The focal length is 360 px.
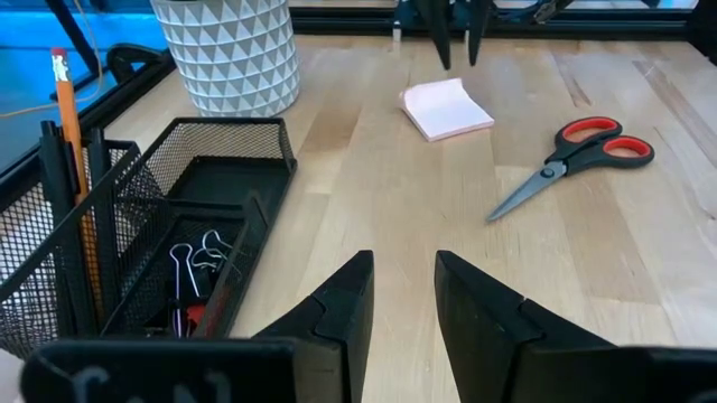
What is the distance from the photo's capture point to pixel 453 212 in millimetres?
292

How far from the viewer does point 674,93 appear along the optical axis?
15.96 inches

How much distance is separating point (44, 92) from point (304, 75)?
104.32 inches

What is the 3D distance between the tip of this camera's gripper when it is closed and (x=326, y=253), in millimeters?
165

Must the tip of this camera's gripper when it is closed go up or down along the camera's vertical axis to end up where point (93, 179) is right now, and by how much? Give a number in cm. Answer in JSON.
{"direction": "up", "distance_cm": 3.3}

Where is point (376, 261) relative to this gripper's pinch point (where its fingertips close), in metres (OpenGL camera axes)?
(0.001, -0.021, -0.153)

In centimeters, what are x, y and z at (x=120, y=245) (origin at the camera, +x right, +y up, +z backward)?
(-14.5, -2.4, -21.6)

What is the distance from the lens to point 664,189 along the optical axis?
299 millimetres

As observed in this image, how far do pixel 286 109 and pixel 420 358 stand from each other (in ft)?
1.002

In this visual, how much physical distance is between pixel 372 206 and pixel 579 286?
15.9cm

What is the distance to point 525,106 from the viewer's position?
398mm

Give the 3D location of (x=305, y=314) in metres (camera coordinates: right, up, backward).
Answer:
(-0.010, -0.020, -0.066)

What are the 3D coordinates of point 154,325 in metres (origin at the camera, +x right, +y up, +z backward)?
(-0.129, -0.074, -0.222)

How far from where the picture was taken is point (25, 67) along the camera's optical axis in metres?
2.514

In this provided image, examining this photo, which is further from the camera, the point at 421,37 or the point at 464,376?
the point at 421,37

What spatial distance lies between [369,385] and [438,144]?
0.766ft

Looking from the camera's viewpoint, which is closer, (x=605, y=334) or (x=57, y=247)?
(x=57, y=247)

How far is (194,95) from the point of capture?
0.385 metres

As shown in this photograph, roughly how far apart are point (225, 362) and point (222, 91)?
38.0 centimetres

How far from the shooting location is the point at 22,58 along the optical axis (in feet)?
8.624

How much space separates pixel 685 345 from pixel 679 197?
140 millimetres

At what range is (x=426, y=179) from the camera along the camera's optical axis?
321 millimetres

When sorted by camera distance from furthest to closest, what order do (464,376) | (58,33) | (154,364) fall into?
1. (58,33)
2. (464,376)
3. (154,364)

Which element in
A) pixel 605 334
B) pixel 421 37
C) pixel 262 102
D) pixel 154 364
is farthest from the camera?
pixel 421 37

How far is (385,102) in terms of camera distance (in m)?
0.418

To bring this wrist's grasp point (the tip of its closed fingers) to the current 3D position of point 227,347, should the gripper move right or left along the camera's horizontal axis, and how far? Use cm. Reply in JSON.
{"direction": "left", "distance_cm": 2.3}
